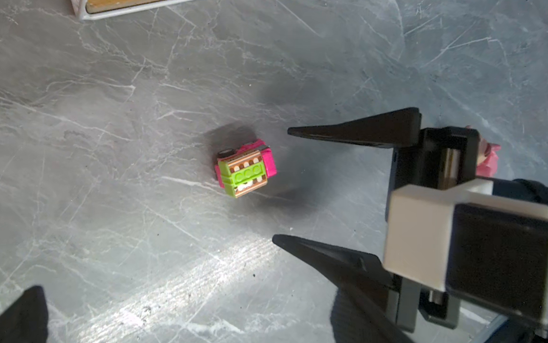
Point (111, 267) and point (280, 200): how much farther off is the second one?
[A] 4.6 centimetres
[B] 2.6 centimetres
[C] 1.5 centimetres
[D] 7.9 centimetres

[D]

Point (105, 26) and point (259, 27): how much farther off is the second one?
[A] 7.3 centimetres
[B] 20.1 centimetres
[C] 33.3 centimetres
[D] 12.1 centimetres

[A]

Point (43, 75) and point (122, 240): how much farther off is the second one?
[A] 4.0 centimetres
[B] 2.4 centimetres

[A]

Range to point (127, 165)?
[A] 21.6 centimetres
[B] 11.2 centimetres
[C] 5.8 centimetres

[A]

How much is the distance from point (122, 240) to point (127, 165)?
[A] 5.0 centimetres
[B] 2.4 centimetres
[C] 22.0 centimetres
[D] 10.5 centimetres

[A]

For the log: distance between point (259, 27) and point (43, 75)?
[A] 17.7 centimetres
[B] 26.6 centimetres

[A]

